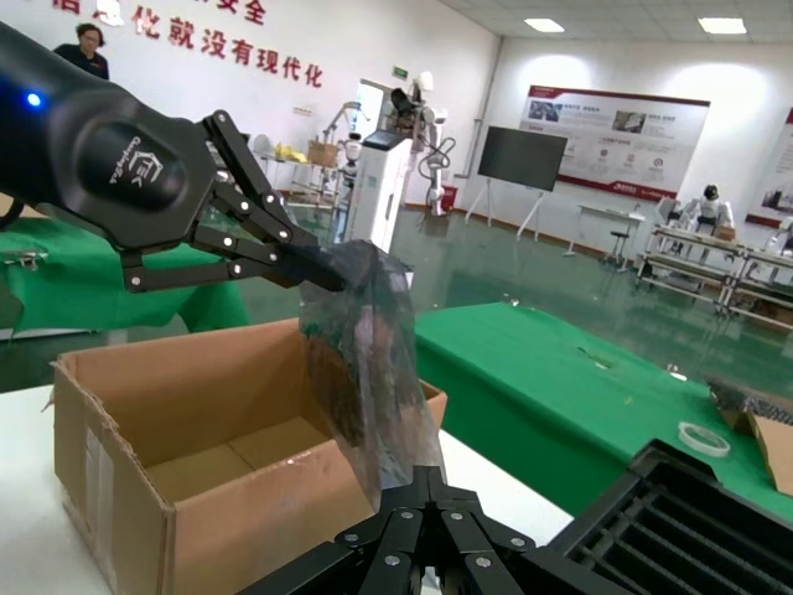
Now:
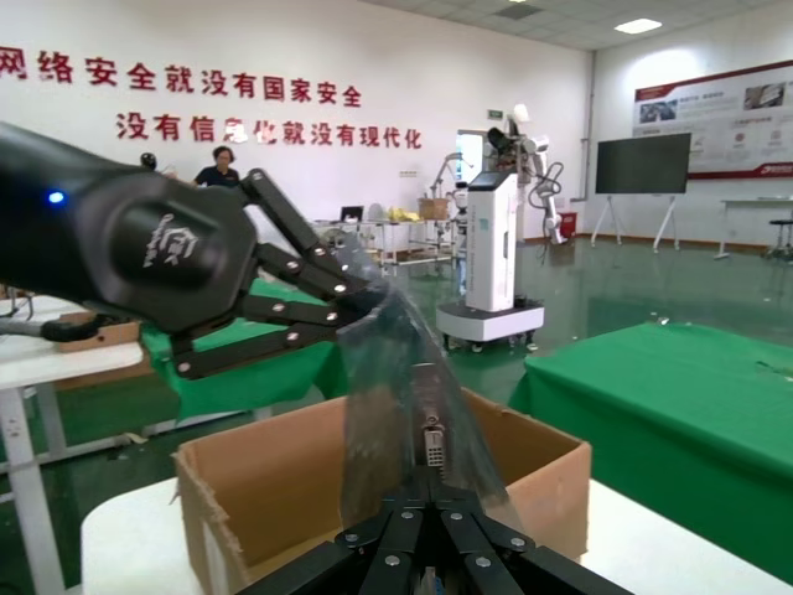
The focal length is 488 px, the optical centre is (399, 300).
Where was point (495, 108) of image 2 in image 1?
[401, 66]
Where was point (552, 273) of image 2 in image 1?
[425, 241]
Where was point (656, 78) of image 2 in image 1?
[549, 79]
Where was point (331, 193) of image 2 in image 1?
hidden
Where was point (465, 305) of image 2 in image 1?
hidden
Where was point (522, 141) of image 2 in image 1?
[422, 109]
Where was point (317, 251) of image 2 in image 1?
[269, 197]
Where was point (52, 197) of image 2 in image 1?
[29, 99]
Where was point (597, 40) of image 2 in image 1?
[507, 27]
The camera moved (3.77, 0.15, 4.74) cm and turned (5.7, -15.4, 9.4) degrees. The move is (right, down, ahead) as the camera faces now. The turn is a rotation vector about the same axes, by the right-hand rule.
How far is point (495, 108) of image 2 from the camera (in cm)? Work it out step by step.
Same point in image 1: (401, 66)
Lens distortion: small
Corrected for the turn = (401, 66) rotated by (-5.7, 15.4, -9.4) degrees = (498, 110)
Parallax in x = 498 − 495 = 3 px, too small to triangulate
Depth by eye ≈ 697.1 cm
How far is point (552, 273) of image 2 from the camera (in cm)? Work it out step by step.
Same point in image 1: (425, 241)
Lens distortion: small
Corrected for the turn = (425, 241) rotated by (-5.7, 15.4, -9.4) degrees = (554, 273)
Parallax in x = 554 − 552 = 2 px, too small to triangulate
Depth by eye ≈ 565.8 cm
